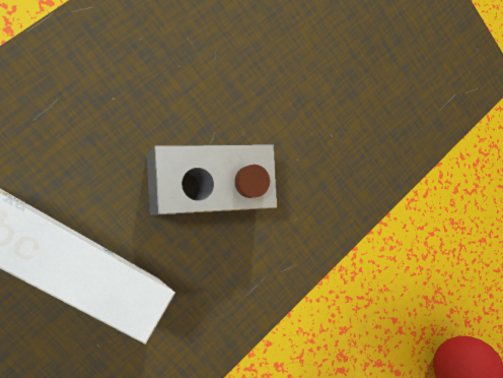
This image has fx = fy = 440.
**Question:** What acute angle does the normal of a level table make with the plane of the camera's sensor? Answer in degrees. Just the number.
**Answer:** 69

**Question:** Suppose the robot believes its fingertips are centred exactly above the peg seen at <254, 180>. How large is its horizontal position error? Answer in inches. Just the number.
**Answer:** 3.0

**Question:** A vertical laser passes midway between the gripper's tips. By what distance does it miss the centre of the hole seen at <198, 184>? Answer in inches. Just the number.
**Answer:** 2.4

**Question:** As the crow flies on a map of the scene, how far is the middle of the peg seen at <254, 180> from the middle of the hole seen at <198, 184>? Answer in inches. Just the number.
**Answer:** 1.1

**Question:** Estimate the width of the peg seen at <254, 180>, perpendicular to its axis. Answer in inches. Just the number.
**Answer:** 0.7

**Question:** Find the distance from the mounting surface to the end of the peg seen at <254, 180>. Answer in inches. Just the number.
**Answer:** 0.3

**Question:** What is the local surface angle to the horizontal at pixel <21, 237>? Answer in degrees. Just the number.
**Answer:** 0

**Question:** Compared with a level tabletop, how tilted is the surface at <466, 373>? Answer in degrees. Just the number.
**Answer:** 48

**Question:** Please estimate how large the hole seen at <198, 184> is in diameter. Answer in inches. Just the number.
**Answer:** 0.7

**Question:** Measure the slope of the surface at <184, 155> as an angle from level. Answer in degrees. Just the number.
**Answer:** 0

